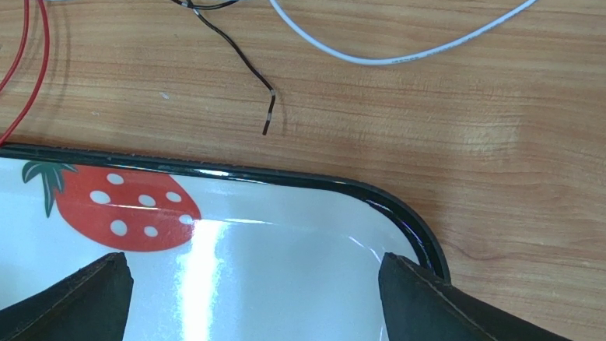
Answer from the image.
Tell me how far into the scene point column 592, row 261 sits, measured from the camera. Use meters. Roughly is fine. 0.19 m
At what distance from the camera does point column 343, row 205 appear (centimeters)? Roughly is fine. 19 cm
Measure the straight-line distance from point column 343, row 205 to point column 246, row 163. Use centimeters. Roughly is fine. 5 cm
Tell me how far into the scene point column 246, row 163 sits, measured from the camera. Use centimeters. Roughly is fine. 21 cm
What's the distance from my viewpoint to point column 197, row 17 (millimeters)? 211 mm
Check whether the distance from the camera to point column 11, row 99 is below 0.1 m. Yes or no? no
